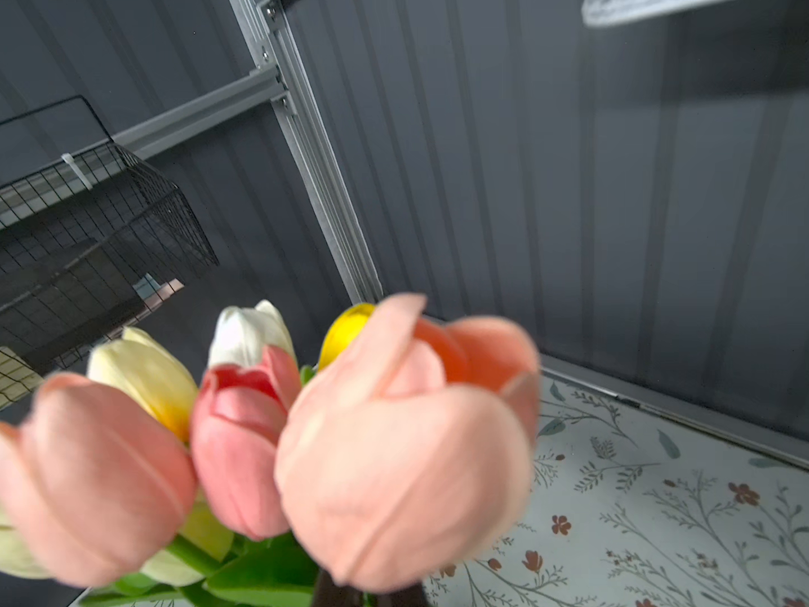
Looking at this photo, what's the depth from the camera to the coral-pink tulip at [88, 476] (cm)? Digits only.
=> 7.7
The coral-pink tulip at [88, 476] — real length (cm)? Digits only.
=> 4.1
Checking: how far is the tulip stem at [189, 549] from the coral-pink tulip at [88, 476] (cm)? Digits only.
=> 4.0
